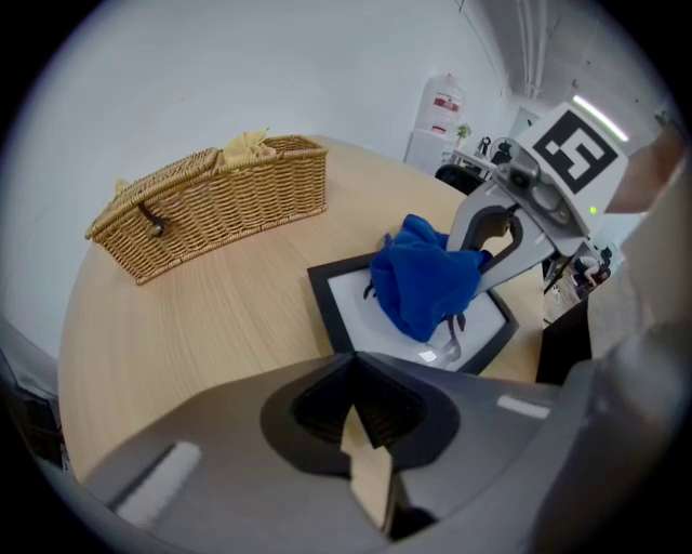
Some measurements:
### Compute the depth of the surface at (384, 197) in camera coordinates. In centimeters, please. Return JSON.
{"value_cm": 28.0}

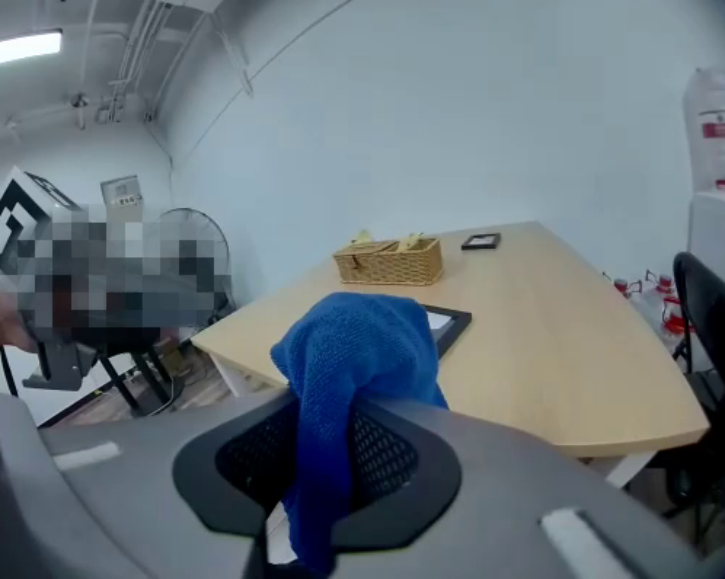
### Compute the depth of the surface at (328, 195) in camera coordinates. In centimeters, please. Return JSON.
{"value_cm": 123.2}

